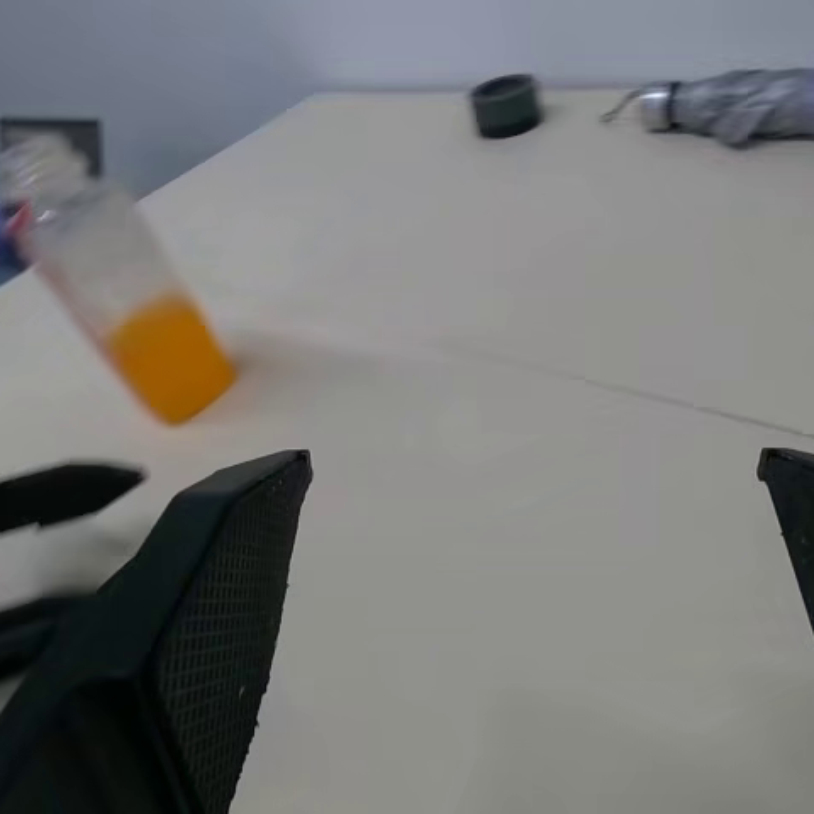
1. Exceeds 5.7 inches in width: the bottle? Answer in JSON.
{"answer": false}
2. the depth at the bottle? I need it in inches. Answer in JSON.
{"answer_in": 14.2}
